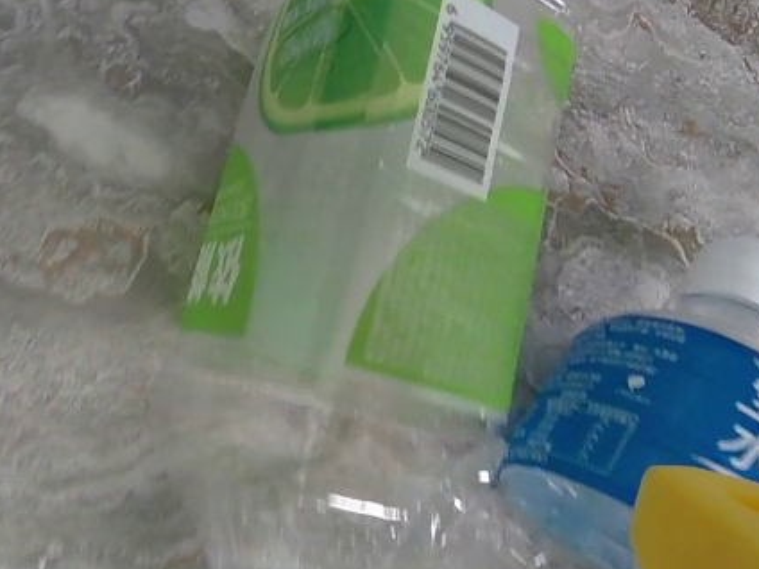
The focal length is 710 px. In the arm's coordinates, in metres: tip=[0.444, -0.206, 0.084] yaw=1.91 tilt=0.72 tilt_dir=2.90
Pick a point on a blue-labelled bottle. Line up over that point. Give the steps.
Blue-labelled bottle: at (672, 430)
Going straight down, the gripper lands at: (156, 444)
Error right in the picture ~ 0.096 m
Error up in the picture ~ 0.003 m
Picture right, in the arm's axes = (cos(yaw), sin(yaw)) = (cos(1.91), sin(1.91)) = (-0.333, 0.943)
Picture up, in the arm's axes = (-sin(yaw), cos(yaw)) = (-0.943, -0.333)
Move = error right * picture right + error up * picture up = 0.096 * (-0.333, 0.943) + 0.003 * (-0.943, -0.333) = (-0.035, 0.090) m
Target = tip + move = (0.444, -0.206) + (-0.035, 0.090) = (0.409, -0.116) m
Distance to move = sqrt((-0.035)**2 + 0.090**2) = 0.097 m
Already lined up (within 0.02 m)? 0.097 >= 0.02, so no
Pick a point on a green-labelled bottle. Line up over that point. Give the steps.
Green-labelled bottle: at (394, 224)
Going straight down, the gripper lands at: (156, 444)
Error right in the picture ~ 0.022 m
Error up in the picture ~ 0.040 m
Picture right, in the arm's axes = (cos(yaw), sin(yaw)) = (cos(1.91), sin(1.91)) = (-0.333, 0.943)
Picture up, in the arm's axes = (-sin(yaw), cos(yaw)) = (-0.943, -0.333)
Move = error right * picture right + error up * picture up = 0.022 * (-0.333, 0.943) + 0.040 * (-0.943, -0.333) = (-0.045, 0.007) m
Target = tip + move = (0.444, -0.206) + (-0.045, 0.007) = (0.399, -0.199) m
Distance to move = sqrt((-0.045)**2 + 0.007**2) = 0.046 m
Already lined up (within 0.02 m)? 0.046 >= 0.02, so no
